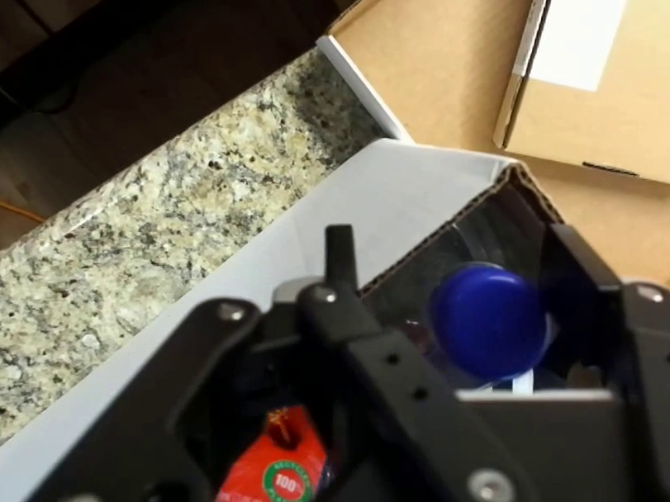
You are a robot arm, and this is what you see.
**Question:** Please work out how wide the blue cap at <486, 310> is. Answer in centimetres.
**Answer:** About 2.9 centimetres, judging by the image.

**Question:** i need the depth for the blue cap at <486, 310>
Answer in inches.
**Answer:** Around 6.3 inches.

